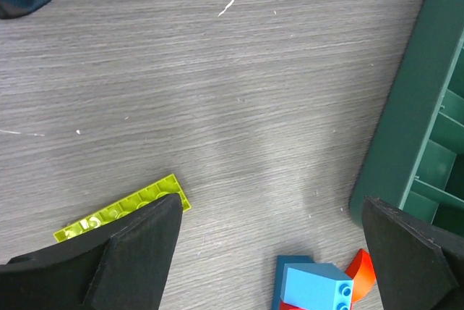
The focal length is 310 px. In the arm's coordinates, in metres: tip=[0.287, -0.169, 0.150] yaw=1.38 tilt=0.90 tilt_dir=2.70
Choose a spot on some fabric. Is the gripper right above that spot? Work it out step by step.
Fabric: pixel (4, 6)
Going straight down, the gripper lands at: (226, 181)
Offset right in the picture ≈ -0.152 m
Offset up in the picture ≈ 0.122 m
Picture right, in the arm's axes = (cos(yaw), sin(yaw)) = (cos(1.38), sin(1.38)) = (0.190, 0.982)
Picture up, in the arm's axes = (-sin(yaw), cos(yaw)) = (-0.982, 0.190)
Move = offset right * picture right + offset up * picture up = -0.152 * (0.190, 0.982) + 0.122 * (-0.982, 0.190) = (-0.149, -0.126) m
New position = tip + move = (0.287, -0.169) + (-0.149, -0.126) = (0.138, -0.295) m
Distance to move = sqrt((-0.149)^2 + (-0.126)^2) = 0.195 m
Lined up (within 0.02 m)? 0.195 >= 0.02, so no
